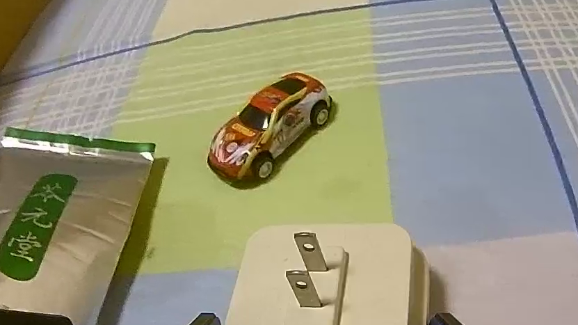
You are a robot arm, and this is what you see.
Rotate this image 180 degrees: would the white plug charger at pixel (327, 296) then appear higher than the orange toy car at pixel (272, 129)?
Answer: yes
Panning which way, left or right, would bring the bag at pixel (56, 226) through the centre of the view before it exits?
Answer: left
